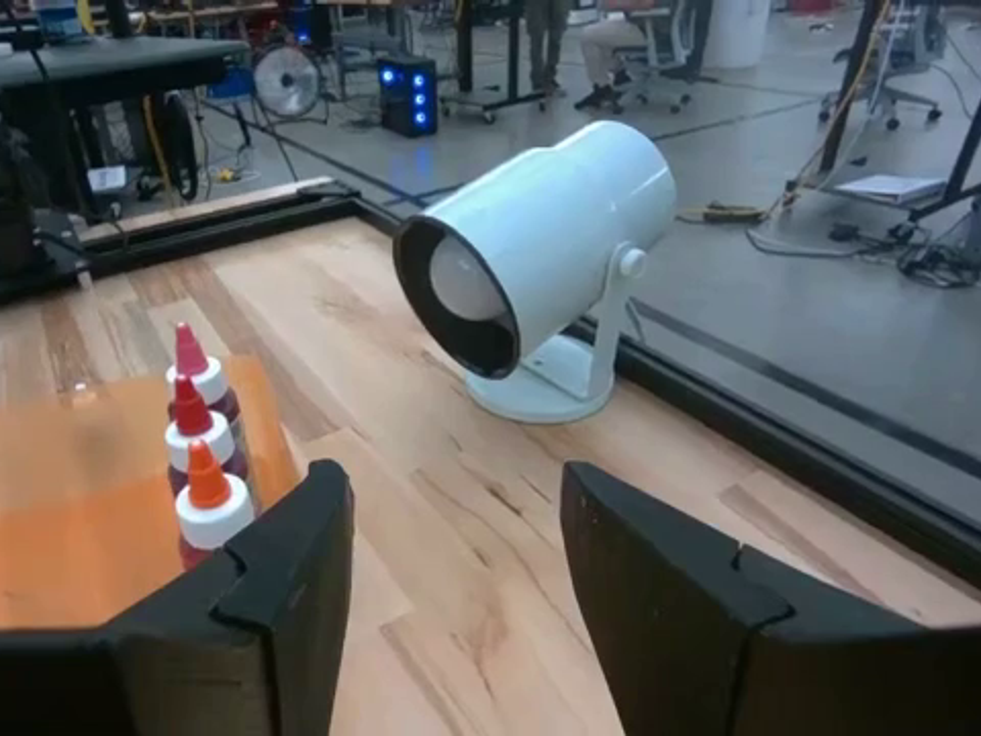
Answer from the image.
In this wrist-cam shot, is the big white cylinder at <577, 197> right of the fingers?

yes

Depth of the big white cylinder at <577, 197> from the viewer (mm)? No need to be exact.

369 millimeters

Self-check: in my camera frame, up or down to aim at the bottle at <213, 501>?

down

